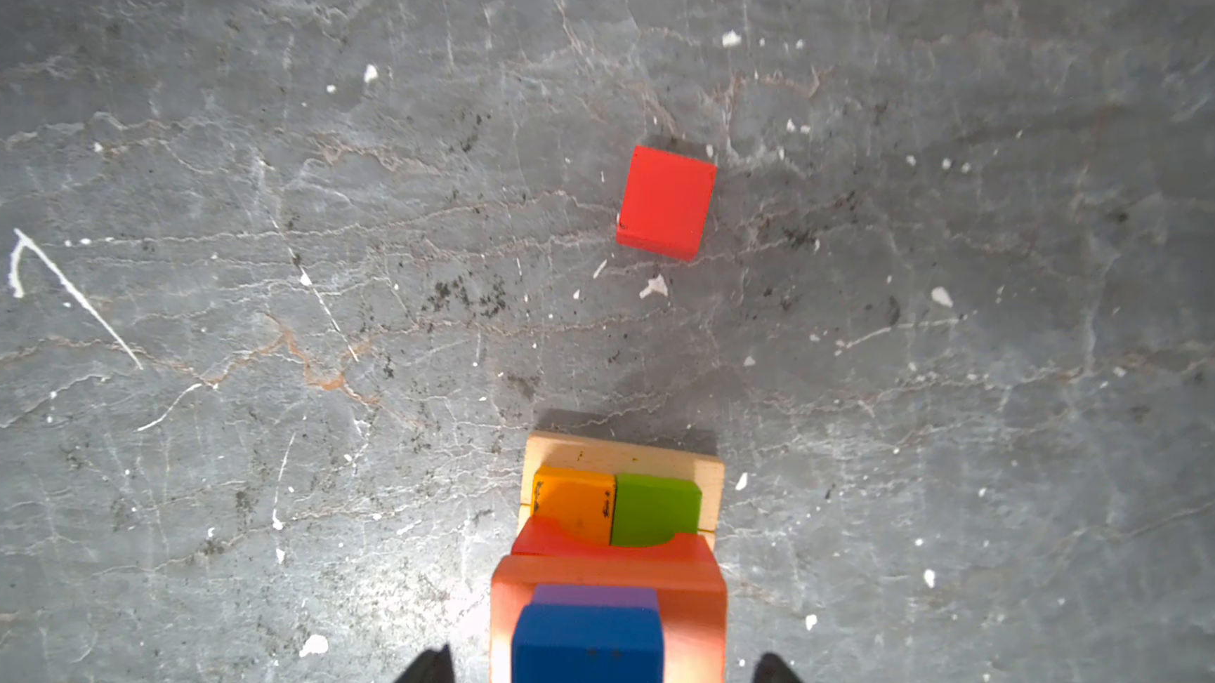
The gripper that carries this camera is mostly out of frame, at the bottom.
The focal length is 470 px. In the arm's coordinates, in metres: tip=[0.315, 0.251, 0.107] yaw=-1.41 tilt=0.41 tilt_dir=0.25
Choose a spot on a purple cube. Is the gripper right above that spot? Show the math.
Purple cube: pixel (593, 596)
Spot straight below the gripper: (595, 674)
Offset right in the picture ≈ -0.001 m
Offset up in the picture ≈ 0.008 m
Picture right, in the arm's axes = (cos(yaw), sin(yaw)) = (cos(-1.41), sin(-1.41)) = (0.160, -0.987)
Picture up, in the arm's axes = (-sin(yaw), cos(yaw)) = (0.987, 0.160)
Move = offset right · picture right + offset up · picture up = -0.001 · (0.160, -0.987) + 0.008 · (0.987, 0.160) = (0.008, 0.002) m
Goal = tip + move = (0.315, 0.251) + (0.008, 0.002) = (0.323, 0.253) m
Length of the move = √(0.008² + 0.002²) = 0.008 m
Lined up (within 0.02 m)? 0.008 < 0.02, so yes
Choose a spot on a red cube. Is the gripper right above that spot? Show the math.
Red cube: pixel (666, 201)
Spot straight below the gripper: (595, 674)
Offset right in the picture ≈ 0.023 m
Offset up in the picture ≈ 0.114 m
Picture right, in the arm's axes = (cos(yaw), sin(yaw)) = (cos(-1.41), sin(-1.41)) = (0.160, -0.987)
Picture up, in the arm's axes = (-sin(yaw), cos(yaw)) = (0.987, 0.160)
Move = offset right · picture right + offset up · picture up = 0.023 · (0.160, -0.987) + 0.114 · (0.987, 0.160) = (0.116, -0.004) m
Goal = tip + move = (0.315, 0.251) + (0.116, -0.004) = (0.431, 0.247) m
Length of the move = √(0.116² + (-0.004)²) = 0.116 m
Lined up (within 0.02 m)? 0.116 ≥ 0.02, so no
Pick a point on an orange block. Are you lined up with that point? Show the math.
Orange block: pixel (576, 503)
Spot straight below the gripper: (595, 674)
Offset right in the picture ≈ -0.009 m
Offset up in the picture ≈ 0.015 m
Picture right, in the arm's axes = (cos(yaw), sin(yaw)) = (cos(-1.41), sin(-1.41)) = (0.160, -0.987)
Picture up, in the arm's axes = (-sin(yaw), cos(yaw)) = (0.987, 0.160)
Move = offset right · picture right + offset up · picture up = -0.009 · (0.160, -0.987) + 0.015 · (0.987, 0.160) = (0.013, 0.011) m
Goal = tip + move = (0.315, 0.251) + (0.013, 0.011) = (0.328, 0.262) m
Length of the move = √(0.013² + 0.011²) = 0.017 m
Lined up (within 0.02 m)? 0.017 < 0.02, so yes
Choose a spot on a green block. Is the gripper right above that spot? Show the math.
Green block: pixel (657, 506)
Spot straight below the gripper: (595, 674)
Offset right in the picture ≈ 0.019 m
Offset up in the picture ≈ 0.014 m
Picture right, in the arm's axes = (cos(yaw), sin(yaw)) = (cos(-1.41), sin(-1.41)) = (0.160, -0.987)
Picture up, in the arm's axes = (-sin(yaw), cos(yaw)) = (0.987, 0.160)
Move = offset right · picture right + offset up · picture up = 0.019 · (0.160, -0.987) + 0.014 · (0.987, 0.160) = (0.017, -0.017) m
Goal = tip + move = (0.315, 0.251) + (0.017, -0.017) = (0.332, 0.234) m
Length of the move = √(0.017² + (-0.017)²) = 0.024 m
Lined up (within 0.02 m)? 0.024 ≥ 0.02, so no
